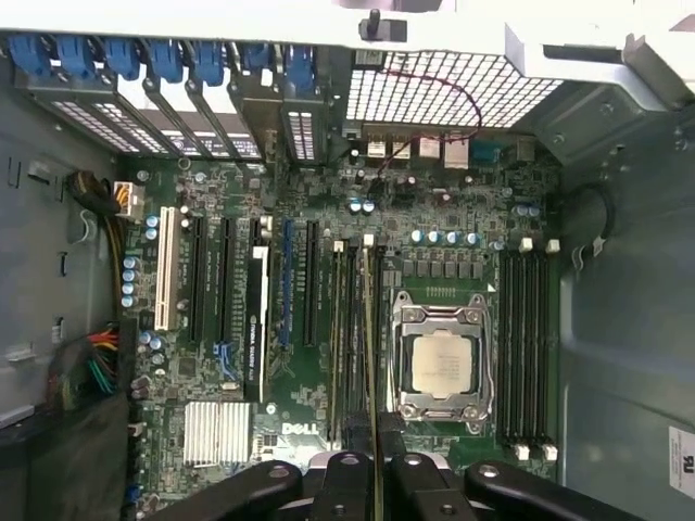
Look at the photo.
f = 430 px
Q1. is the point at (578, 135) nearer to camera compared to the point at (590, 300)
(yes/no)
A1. Yes.

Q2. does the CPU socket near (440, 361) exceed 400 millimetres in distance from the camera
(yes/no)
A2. No.

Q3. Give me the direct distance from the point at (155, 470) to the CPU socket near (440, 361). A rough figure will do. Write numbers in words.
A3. Two hundred seventeen millimetres.

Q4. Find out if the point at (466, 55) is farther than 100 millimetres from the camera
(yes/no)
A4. Yes.

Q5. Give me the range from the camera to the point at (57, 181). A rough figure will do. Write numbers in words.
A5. Two hundred forty-one millimetres.

